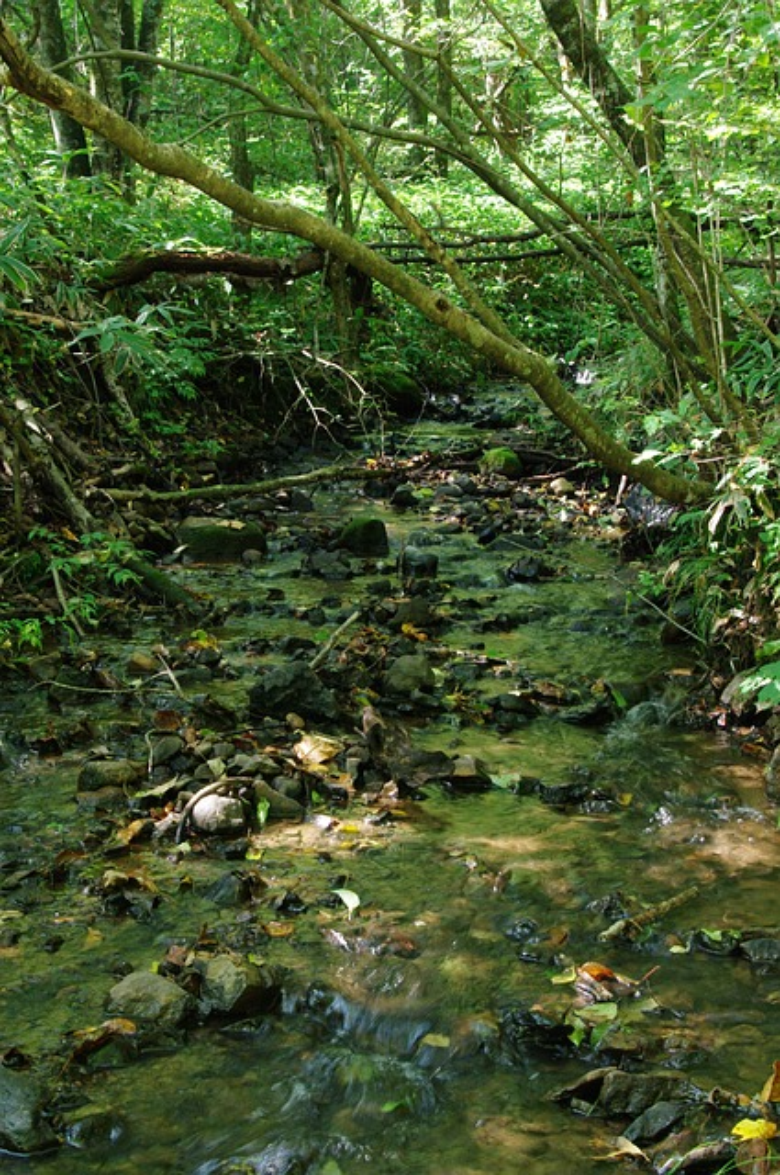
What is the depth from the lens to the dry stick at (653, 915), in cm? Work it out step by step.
Opposite edges: (598, 939), (699, 893)
Physical span across the view ≈ 37.2 cm
Span in the image = √((699 − 598)² + (939 − 893)²) = 111 px
Focal length ≈ 1100 px
Distance from the camera = focal length × physical span / span in the image = 1100 × 37.2 / 111 = 368.6 cm
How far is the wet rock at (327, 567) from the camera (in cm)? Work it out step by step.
Opposite edges: (302, 563), (352, 570)
Physical span across the view ≈ 36.9 cm
Span in the image = √((352 − 302)² + (570 − 563)²) = 50 px
Distance from the camera = focal length × physical span / span in the image = 1100 × 36.9 / 50 = 811.8 cm
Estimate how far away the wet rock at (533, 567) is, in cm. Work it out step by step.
Opposite edges: (505, 571), (555, 571)
Physical span across the view ≈ 36.6 cm
Span in the image = 555 − 505 = 50 px
Distance from the camera = focal length × physical span / span in the image = 1100 × 36.6 / 50 = 805.2 cm
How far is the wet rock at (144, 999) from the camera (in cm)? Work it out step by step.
Opposite edges: (111, 988), (190, 1011)
Physical span across the view ≈ 23.5 cm
Span in the image = √((190 − 111)² + (1011 − 988)²) = 82 px
Distance from the camera = focal length × physical span / span in the image = 1100 × 23.5 / 82 = 315.2 cm
